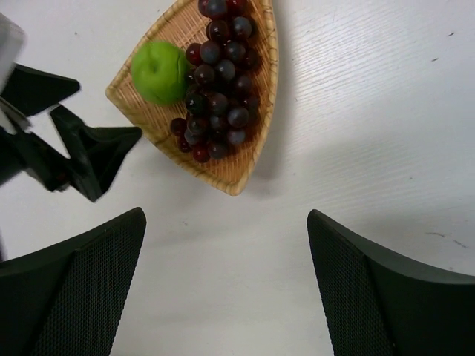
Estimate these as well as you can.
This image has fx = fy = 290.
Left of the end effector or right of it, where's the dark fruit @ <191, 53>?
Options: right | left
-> left
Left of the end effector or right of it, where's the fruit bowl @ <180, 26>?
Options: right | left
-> left
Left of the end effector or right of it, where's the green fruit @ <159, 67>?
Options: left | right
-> left
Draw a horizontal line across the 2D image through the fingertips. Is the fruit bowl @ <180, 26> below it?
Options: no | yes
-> no
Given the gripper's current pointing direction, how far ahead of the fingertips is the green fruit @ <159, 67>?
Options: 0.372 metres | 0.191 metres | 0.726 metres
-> 0.191 metres
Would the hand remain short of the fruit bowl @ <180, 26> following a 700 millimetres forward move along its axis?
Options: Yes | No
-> No
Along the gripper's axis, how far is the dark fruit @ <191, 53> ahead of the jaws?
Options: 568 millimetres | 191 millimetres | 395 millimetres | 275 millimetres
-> 191 millimetres
